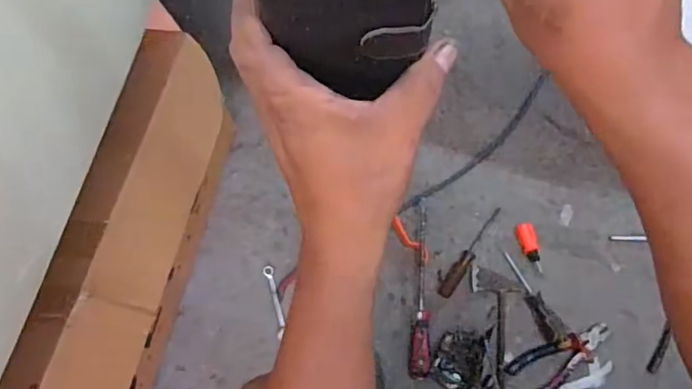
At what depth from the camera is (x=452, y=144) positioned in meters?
1.006

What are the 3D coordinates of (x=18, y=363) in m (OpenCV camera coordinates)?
(-0.339, 0.175, 0.550)

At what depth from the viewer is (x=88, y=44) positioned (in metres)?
0.464

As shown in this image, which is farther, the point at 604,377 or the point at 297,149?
the point at 604,377

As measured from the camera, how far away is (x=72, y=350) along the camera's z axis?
0.606 metres

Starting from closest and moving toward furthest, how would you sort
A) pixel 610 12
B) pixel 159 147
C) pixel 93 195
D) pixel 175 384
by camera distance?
pixel 610 12 → pixel 93 195 → pixel 159 147 → pixel 175 384

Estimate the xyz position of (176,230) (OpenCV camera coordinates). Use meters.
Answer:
(-0.229, 0.048, 0.728)

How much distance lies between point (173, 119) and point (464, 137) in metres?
0.533

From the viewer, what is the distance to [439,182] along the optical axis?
0.983 metres

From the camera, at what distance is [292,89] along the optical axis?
0.899 feet

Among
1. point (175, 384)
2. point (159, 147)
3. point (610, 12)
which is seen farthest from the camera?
point (175, 384)

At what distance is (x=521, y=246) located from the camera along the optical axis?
36.98 inches

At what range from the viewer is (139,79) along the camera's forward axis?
0.668 m

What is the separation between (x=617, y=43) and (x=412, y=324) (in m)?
0.681

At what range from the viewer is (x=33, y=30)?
1.231ft

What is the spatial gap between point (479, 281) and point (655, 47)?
0.703m

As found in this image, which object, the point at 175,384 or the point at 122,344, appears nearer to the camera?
the point at 122,344

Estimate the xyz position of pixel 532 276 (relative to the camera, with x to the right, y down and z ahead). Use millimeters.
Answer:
(322, 143, 942)

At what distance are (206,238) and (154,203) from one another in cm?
22.2

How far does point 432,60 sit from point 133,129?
492mm

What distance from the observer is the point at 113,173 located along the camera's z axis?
0.652 meters

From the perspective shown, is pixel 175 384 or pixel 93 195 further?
pixel 175 384

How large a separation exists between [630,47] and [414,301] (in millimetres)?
689
